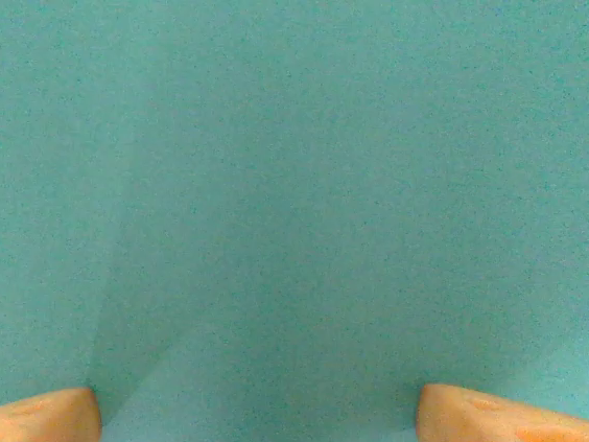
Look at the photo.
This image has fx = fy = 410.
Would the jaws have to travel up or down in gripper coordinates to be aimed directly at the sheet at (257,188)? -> up
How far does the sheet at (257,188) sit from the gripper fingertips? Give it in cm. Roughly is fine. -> 5 cm
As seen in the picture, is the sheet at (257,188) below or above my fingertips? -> above
